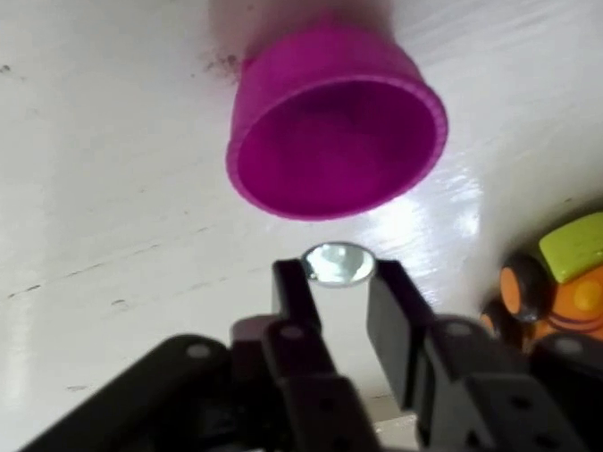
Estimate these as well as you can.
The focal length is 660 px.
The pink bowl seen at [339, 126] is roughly 2.1 in across.
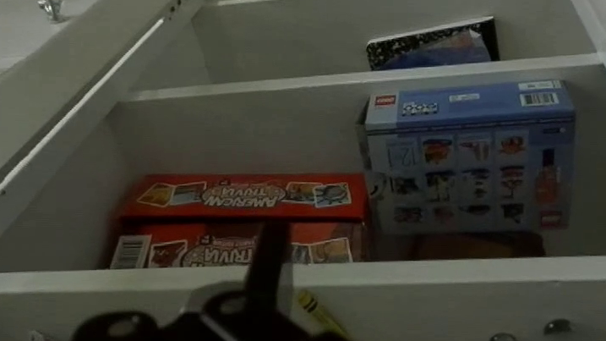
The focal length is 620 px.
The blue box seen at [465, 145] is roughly 7.6 in across.
